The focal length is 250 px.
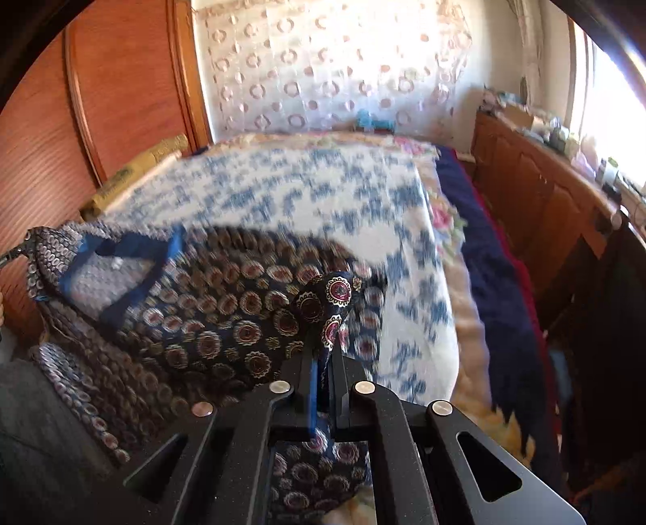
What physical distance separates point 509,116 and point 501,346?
1.524m

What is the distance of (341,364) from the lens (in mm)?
89

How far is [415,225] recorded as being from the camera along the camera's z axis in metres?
0.264

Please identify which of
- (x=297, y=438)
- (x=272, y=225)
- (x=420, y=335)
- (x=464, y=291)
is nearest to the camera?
(x=297, y=438)

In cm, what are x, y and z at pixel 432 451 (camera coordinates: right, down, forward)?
(3.2, 5.0, 5.4)

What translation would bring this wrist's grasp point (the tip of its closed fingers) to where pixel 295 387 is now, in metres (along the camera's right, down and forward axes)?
(-0.010, 0.001, -0.051)

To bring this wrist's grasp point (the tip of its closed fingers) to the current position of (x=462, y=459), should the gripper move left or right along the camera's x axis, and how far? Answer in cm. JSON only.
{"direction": "right", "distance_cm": 3.4}

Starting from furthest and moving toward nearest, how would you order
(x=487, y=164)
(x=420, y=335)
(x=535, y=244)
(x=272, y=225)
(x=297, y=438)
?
1. (x=487, y=164)
2. (x=535, y=244)
3. (x=272, y=225)
4. (x=420, y=335)
5. (x=297, y=438)

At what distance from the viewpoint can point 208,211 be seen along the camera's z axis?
32.2 centimetres

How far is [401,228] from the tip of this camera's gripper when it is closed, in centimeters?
18.1

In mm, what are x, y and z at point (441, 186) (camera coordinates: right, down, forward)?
(498, -372, 914)

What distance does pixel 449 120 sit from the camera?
1.576 metres

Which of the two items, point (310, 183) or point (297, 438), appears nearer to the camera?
point (297, 438)

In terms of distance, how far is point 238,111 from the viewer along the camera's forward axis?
175.1cm

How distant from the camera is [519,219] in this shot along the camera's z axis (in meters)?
1.021

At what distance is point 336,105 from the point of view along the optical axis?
1.674m

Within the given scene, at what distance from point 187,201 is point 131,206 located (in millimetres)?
142

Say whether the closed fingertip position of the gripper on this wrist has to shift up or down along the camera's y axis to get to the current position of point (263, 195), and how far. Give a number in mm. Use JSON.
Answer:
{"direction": "up", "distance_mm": 153}

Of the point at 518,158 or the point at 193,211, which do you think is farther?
the point at 518,158

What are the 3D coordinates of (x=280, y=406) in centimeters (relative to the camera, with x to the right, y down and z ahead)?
(-1.3, 4.0, 7.0)

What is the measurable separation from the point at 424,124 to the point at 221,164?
1865mm

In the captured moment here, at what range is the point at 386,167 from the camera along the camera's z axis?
0.402 metres

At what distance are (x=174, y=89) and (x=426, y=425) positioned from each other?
5.427 ft

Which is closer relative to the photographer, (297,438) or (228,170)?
(297,438)

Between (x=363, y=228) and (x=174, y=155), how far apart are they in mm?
507

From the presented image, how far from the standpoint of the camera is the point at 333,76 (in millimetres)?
1503

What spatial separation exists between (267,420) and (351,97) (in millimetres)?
2136
